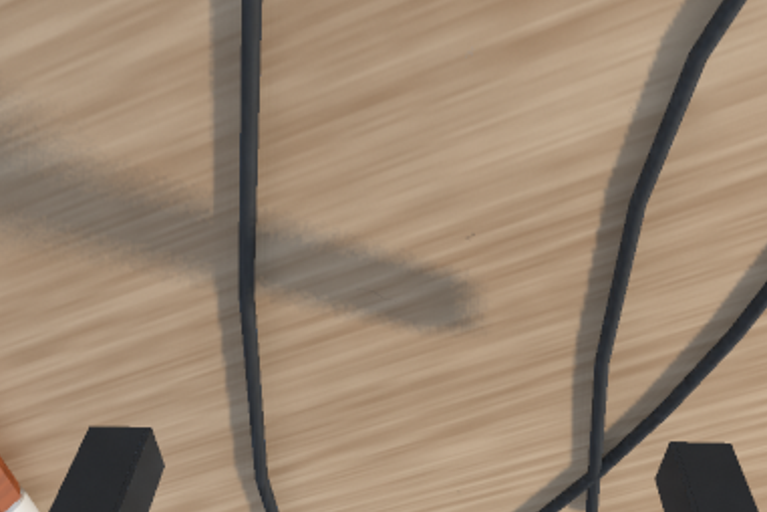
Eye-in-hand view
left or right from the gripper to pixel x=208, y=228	left
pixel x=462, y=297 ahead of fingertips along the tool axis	24 millimeters
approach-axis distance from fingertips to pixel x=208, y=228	23 millimeters
